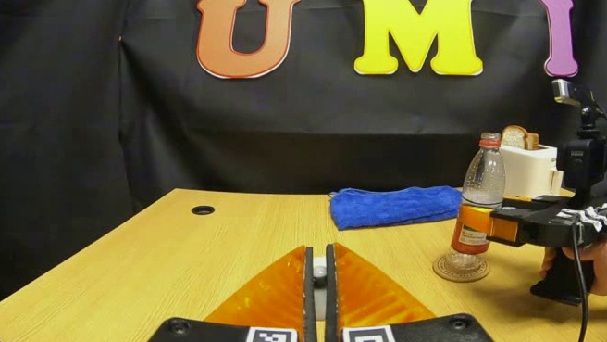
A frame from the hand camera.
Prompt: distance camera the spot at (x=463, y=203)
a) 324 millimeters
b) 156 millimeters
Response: a) 324 millimeters

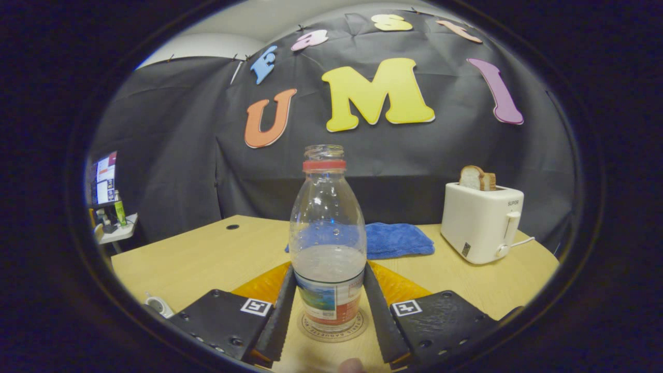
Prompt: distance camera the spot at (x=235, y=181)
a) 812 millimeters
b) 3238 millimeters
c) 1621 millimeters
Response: a) 812 millimeters

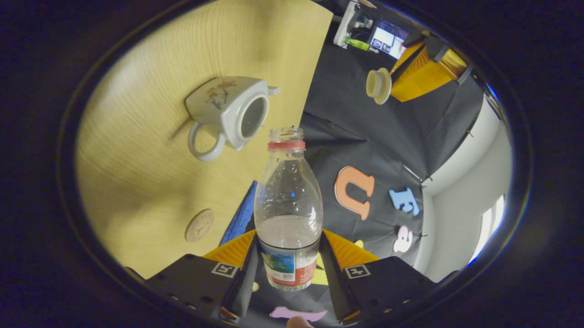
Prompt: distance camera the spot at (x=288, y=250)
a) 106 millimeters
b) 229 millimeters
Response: a) 106 millimeters

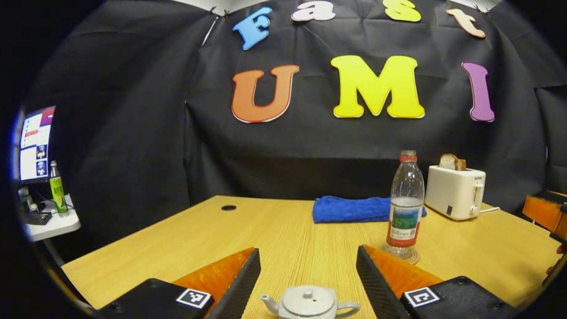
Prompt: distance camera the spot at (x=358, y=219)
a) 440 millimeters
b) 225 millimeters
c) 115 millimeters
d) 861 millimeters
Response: a) 440 millimeters

